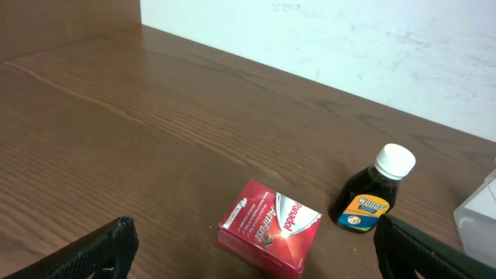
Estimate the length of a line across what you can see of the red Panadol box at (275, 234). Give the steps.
Real span ≈ 8.1 cm
Edges: (229, 211), (308, 251)
Apparent span = √((308 − 229)² + (251 − 211)²) = 89 px
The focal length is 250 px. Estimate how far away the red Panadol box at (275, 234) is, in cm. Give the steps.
Distance = focal length × real span ÷ apparent span = 250 × 8.1 ÷ 89 = 22.8 cm
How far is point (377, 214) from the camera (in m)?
0.265
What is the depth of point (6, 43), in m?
0.430
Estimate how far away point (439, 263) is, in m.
0.059
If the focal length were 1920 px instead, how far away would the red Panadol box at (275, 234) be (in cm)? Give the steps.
Distance = focal length × real span ÷ apparent span = 1920 × 8.1 ÷ 89 = 174.7 cm
